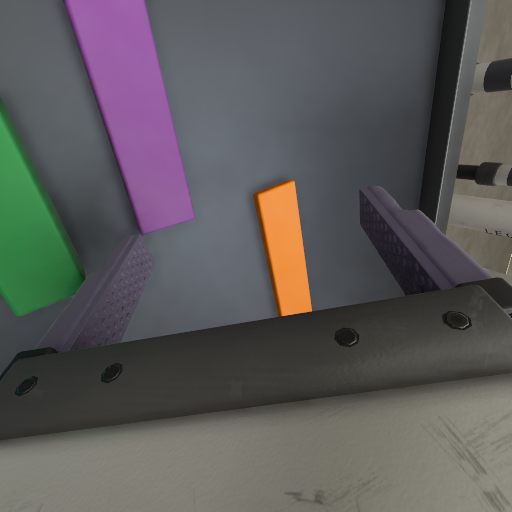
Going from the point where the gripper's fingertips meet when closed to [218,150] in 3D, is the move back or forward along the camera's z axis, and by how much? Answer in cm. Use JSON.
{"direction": "forward", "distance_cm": 3.9}

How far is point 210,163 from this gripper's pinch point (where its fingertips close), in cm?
6.5

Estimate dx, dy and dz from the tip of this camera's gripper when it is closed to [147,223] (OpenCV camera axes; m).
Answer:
(-0.060, -0.005, 0.021)

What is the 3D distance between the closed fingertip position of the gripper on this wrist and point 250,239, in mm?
74

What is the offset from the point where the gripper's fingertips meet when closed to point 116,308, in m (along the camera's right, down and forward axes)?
(-0.054, 0.035, -0.032)

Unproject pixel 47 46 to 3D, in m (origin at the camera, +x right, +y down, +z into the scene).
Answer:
(-0.094, -0.094, 0.133)

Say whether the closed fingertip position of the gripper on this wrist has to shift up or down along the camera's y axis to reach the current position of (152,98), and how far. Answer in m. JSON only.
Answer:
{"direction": "up", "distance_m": 0.068}

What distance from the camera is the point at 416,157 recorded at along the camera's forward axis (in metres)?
0.311

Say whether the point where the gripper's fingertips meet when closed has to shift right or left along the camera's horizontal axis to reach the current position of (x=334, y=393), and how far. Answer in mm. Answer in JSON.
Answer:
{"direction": "right", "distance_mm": 17}

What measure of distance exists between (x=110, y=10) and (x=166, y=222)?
0.102m

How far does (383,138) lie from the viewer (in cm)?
27.4

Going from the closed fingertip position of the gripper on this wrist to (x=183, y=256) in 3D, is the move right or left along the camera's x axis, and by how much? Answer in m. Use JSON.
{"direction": "left", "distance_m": 0.046}

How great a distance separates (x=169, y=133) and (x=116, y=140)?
0.092 feet

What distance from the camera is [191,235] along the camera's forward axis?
0.652ft

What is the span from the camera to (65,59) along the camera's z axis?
0.137 metres

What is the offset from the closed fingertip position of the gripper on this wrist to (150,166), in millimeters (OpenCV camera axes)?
(-56, -36, 12)

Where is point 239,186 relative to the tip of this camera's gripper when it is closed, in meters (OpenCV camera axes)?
(-0.009, -0.035, 0.055)

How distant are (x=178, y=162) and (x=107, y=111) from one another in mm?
42

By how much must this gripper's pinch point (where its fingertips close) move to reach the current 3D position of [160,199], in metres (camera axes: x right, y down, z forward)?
(-0.053, -0.019, 0.020)

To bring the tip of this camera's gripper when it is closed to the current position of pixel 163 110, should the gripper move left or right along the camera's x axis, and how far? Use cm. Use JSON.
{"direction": "left", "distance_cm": 4.7}
